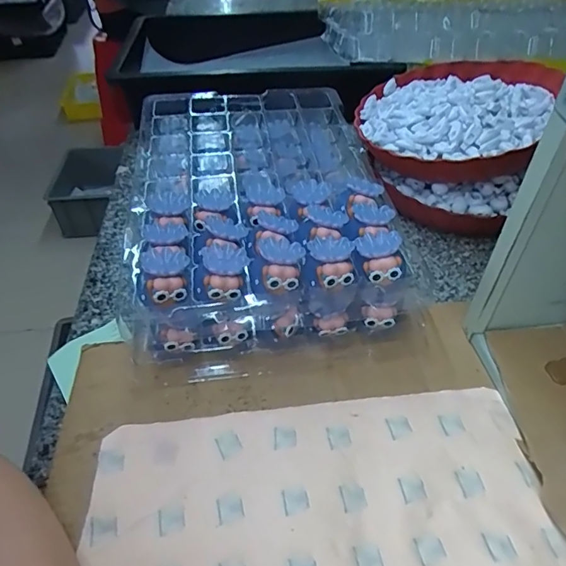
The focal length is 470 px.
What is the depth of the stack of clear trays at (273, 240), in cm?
53.6
